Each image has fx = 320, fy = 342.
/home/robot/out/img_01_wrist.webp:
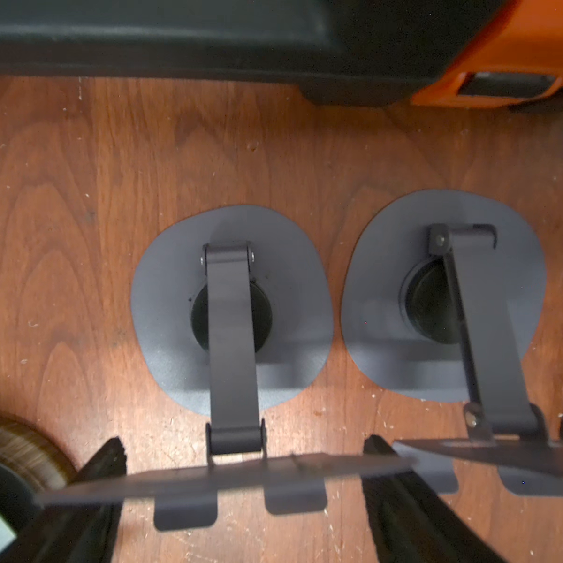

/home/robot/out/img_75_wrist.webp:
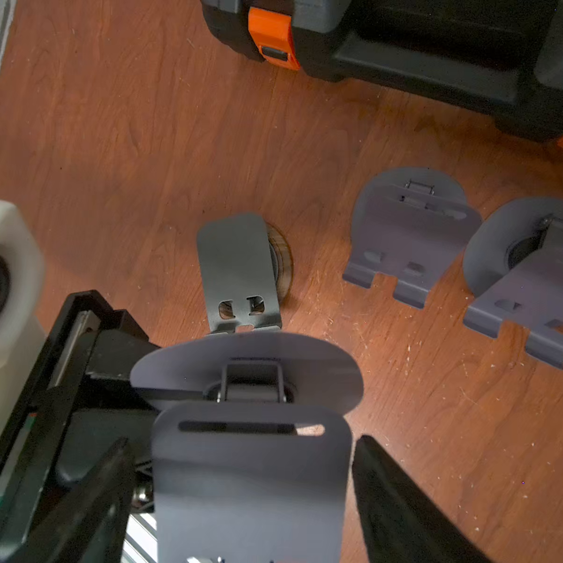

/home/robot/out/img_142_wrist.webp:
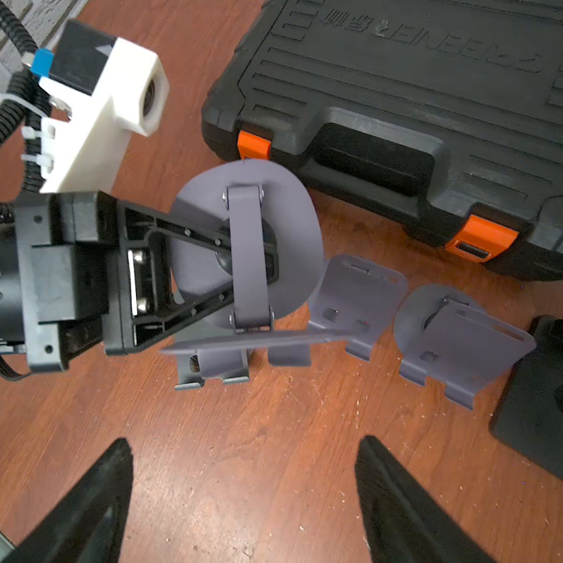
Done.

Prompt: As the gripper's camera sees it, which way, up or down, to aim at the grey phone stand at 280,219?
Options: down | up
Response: up

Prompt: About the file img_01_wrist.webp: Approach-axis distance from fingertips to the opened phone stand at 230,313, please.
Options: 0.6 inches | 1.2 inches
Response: 1.2 inches

